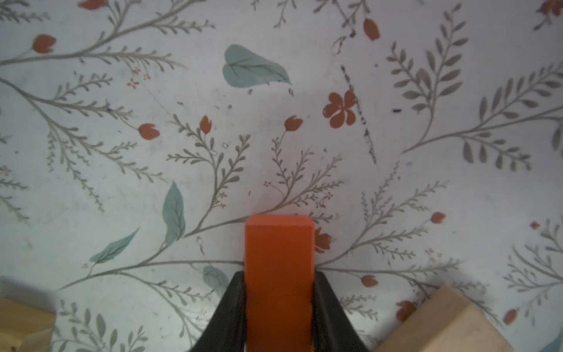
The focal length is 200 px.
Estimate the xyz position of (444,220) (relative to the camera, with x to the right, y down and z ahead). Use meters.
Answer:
(0.081, 0.023, 0.097)

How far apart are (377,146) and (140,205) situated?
119 mm

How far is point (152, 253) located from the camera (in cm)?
9.8

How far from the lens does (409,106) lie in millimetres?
93

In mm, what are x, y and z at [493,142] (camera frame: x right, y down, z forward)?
(103, -13, 94)

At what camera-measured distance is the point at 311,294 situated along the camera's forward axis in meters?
0.08

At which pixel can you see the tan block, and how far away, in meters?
[451, 323], 0.086 meters

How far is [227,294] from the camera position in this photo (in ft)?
0.25

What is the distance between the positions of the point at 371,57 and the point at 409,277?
0.10 m

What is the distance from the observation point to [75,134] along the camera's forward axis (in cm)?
9.5

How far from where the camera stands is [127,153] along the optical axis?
0.10 m

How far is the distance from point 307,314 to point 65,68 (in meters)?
0.15

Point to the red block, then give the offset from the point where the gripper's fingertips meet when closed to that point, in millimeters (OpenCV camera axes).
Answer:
(279, 243), offset (1, -22, -12)

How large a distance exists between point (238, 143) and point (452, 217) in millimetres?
110

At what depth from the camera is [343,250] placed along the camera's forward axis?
0.320 feet

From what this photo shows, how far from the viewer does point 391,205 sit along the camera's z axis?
0.10 m
